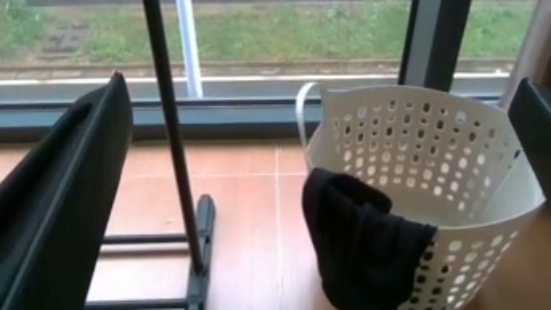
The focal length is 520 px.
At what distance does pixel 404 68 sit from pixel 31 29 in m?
0.964

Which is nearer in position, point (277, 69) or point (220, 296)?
point (220, 296)

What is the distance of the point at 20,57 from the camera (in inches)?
52.52

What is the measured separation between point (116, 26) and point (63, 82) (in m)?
0.209

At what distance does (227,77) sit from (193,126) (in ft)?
0.512

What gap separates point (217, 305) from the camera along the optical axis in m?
0.957

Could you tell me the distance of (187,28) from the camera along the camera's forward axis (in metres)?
1.326

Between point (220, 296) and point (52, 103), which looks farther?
point (52, 103)

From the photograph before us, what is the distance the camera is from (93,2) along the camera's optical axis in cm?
129.6

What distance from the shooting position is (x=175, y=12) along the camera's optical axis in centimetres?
131.0

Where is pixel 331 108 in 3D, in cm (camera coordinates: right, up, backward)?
(11.7, 9.8, -108.8)

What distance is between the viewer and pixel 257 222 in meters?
1.186

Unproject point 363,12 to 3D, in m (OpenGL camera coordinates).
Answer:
(0.232, 0.377, -1.347)

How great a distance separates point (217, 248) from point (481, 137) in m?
0.603

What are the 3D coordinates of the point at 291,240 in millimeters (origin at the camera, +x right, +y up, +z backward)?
(35, -185, -1156)

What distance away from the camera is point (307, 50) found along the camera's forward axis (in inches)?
54.00

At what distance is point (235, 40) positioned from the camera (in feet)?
4.419

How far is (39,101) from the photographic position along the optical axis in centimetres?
137.3

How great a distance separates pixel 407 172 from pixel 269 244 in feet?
1.142

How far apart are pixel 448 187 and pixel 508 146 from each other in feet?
0.551

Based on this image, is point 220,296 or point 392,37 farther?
point 392,37
